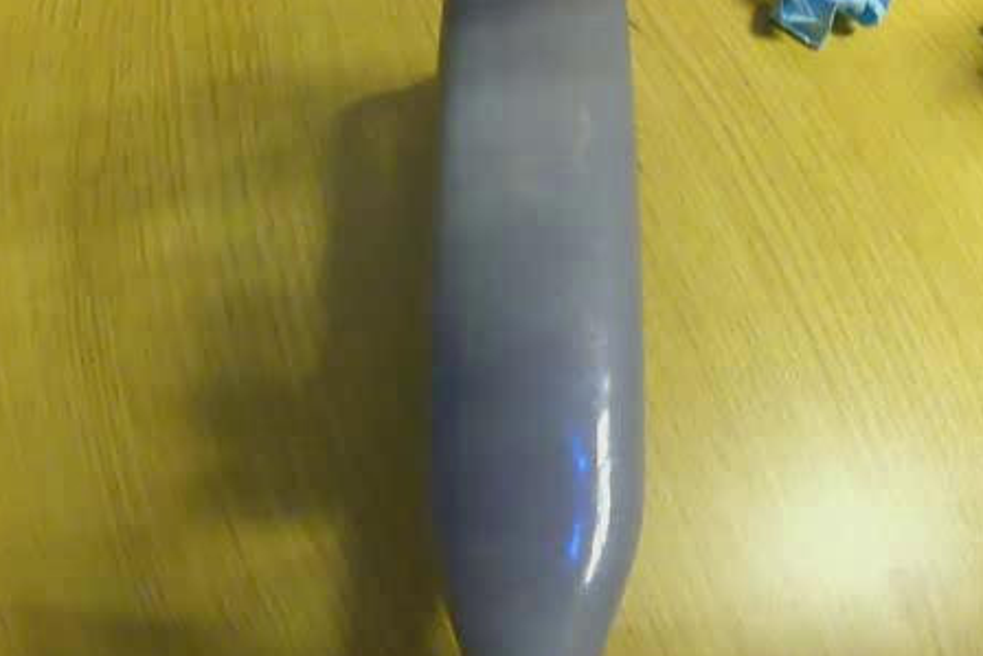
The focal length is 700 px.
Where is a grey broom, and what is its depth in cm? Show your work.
Location: (540, 295)
Opposite edges: (439, 553), (633, 553)
Apparent span = 633 - 439 = 194 px
Physical span ~ 2.7 cm
Distance = focal length * physical span / apparent span = 700 * 2.7 / 194 = 9.7 cm
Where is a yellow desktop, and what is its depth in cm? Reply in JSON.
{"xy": [55, 317], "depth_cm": 15.8}
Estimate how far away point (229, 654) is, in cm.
15.3
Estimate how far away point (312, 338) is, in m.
0.163
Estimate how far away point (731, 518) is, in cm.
16.8
